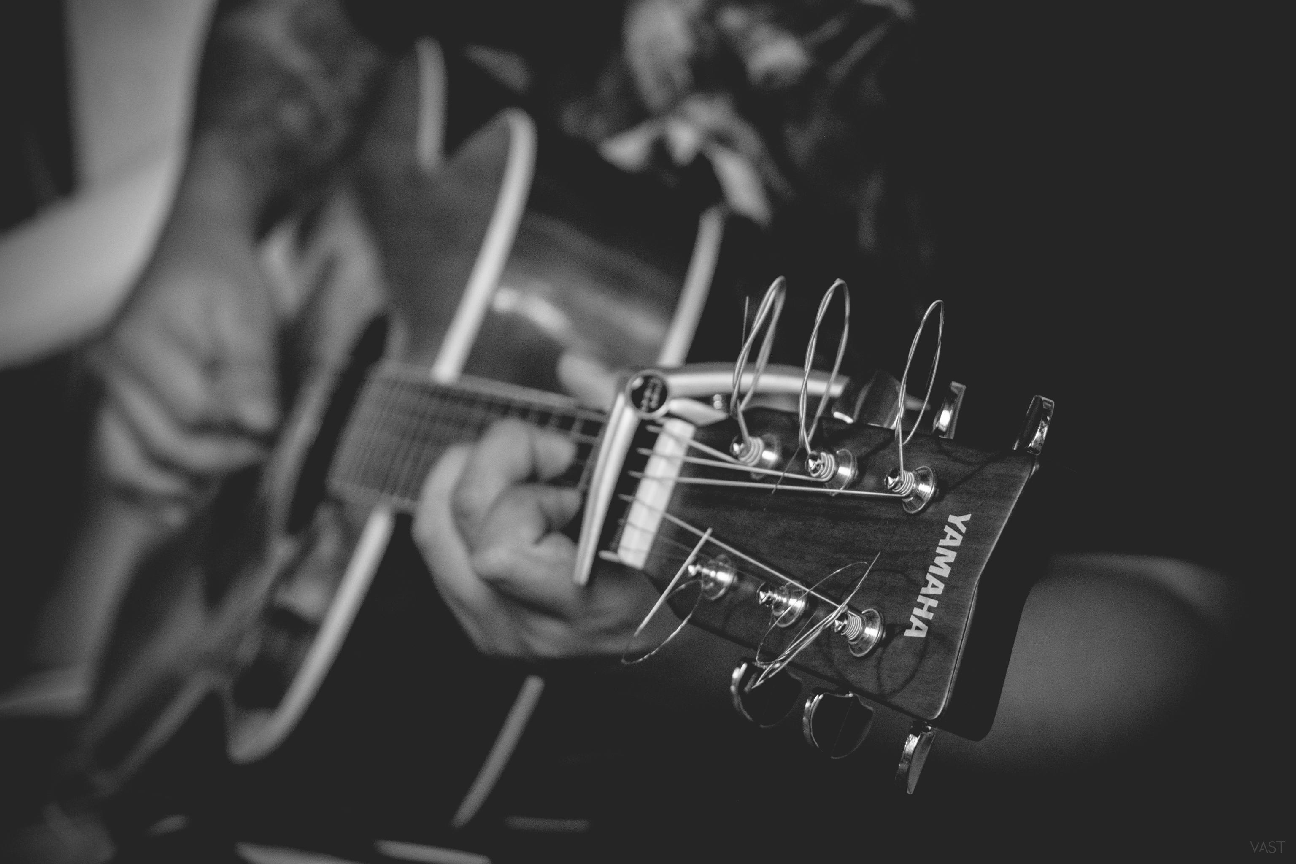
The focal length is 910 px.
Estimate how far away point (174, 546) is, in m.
0.661
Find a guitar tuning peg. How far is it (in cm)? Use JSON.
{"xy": [835, 723], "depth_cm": 25.9}
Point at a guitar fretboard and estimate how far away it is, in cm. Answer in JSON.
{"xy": [438, 424], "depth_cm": 46.9}
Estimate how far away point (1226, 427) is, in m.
0.356
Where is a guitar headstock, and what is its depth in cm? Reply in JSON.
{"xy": [823, 541], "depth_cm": 28.9}
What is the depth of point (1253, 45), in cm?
38.7
